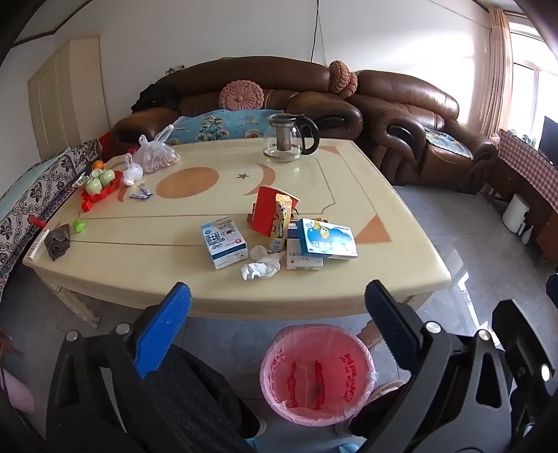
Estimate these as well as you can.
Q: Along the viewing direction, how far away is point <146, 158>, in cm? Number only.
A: 66.8
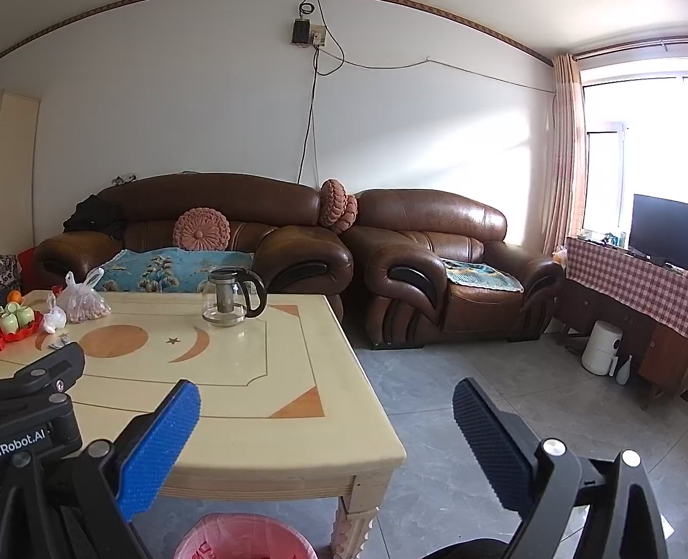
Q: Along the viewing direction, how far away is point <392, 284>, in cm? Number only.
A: 164.8
